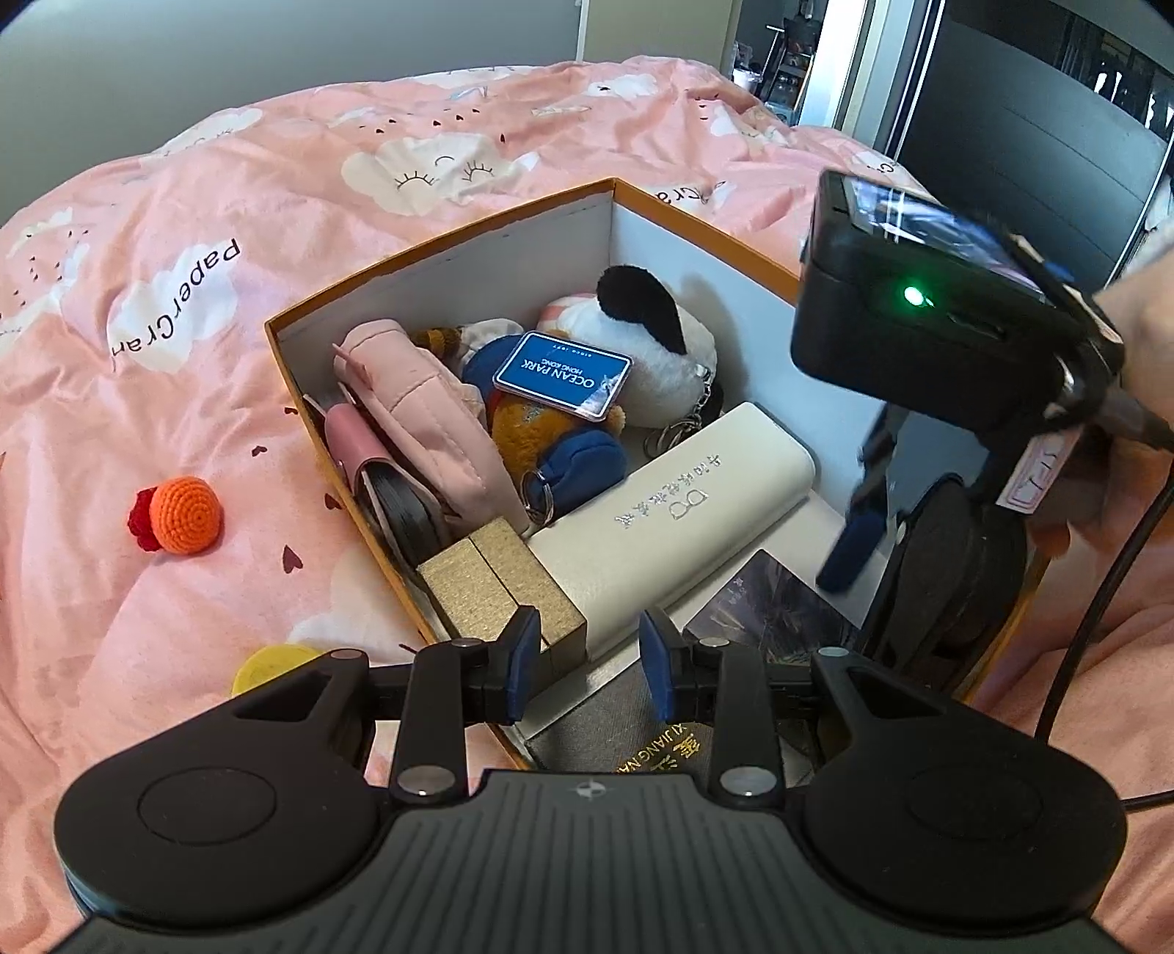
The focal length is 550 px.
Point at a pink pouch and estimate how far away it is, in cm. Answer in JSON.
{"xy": [430, 415], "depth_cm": 21.8}
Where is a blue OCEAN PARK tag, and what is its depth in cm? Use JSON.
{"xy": [569, 376], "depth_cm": 25.2}
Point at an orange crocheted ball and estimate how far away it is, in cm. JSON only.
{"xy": [185, 508], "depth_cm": 21.9}
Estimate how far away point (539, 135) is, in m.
0.594
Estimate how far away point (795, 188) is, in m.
0.440
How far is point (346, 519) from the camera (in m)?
0.259
